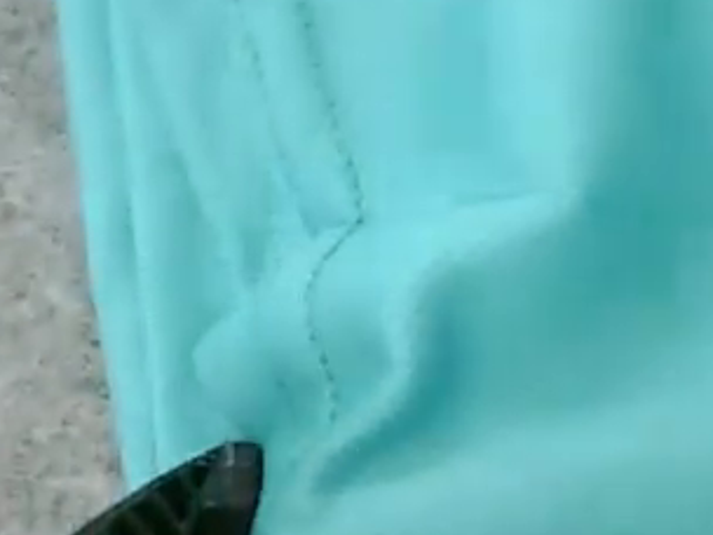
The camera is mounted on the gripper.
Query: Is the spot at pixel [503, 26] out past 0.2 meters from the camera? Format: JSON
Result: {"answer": false}
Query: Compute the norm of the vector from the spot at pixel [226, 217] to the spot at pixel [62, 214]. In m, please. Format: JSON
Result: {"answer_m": 0.024}
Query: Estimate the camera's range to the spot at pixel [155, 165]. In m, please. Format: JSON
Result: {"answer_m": 0.120}
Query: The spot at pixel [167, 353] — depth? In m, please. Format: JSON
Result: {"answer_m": 0.121}
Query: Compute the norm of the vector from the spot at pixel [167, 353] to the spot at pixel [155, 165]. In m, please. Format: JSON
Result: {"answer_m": 0.021}
